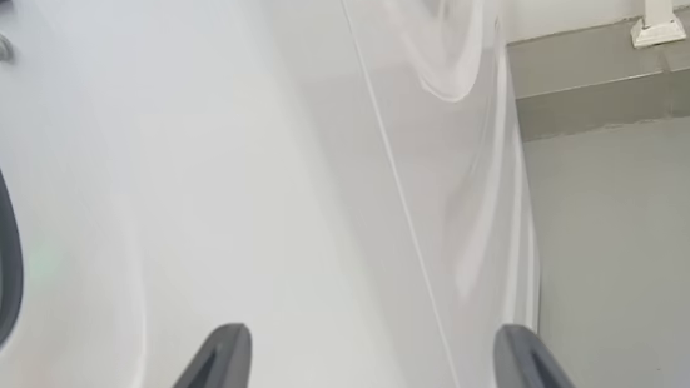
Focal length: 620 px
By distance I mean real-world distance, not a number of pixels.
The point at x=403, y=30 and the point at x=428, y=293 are 9.7 cm apart.
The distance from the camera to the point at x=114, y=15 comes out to 14.3 cm.
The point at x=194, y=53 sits 14.2 cm from the camera.
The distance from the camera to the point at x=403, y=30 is 23.0 cm.
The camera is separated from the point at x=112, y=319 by 22.5 cm.
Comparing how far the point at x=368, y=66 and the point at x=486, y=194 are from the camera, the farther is the point at x=486, y=194.
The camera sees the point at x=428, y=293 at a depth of 22.6 cm.
